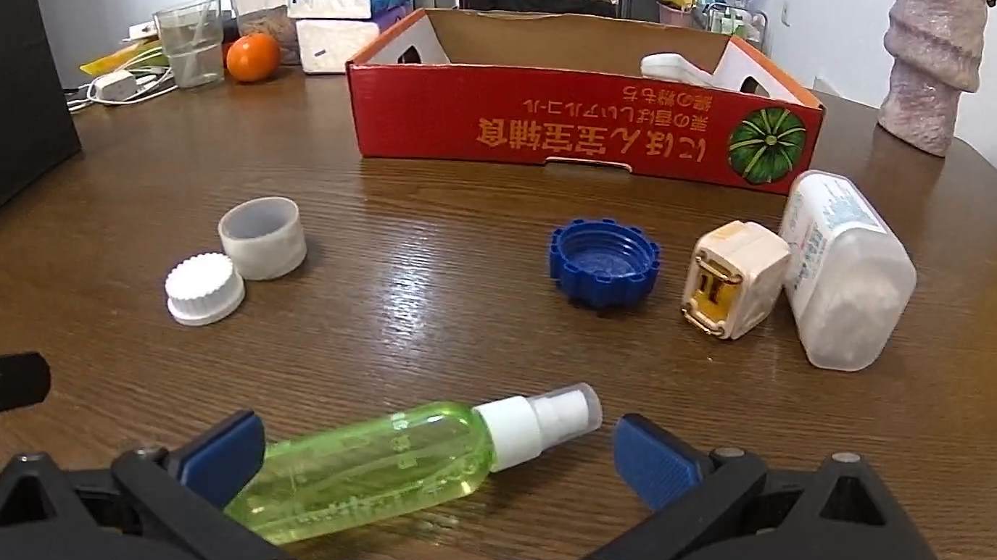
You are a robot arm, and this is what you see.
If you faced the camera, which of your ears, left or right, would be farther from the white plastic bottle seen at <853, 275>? right
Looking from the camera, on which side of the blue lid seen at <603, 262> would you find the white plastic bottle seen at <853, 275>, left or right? right
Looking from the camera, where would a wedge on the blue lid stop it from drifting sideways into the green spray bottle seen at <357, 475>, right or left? left
